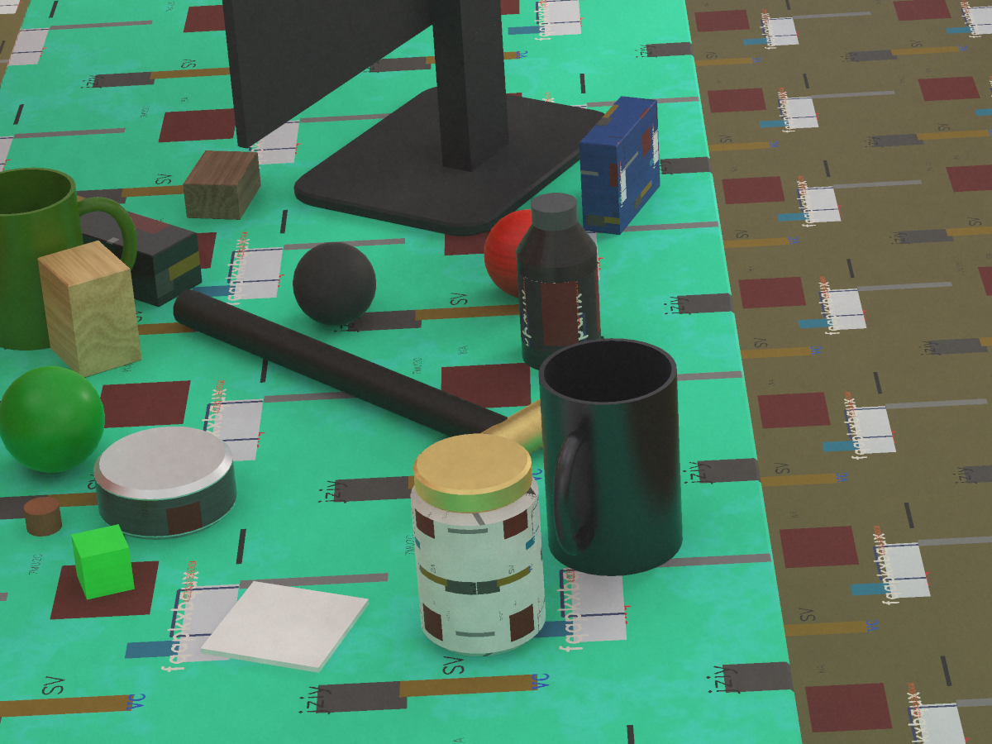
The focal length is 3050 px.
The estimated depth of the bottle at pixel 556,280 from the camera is 1.97 m.
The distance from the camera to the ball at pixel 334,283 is 2.04 m.
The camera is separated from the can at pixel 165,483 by 1.83 m.
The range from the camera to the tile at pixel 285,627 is 1.74 m.
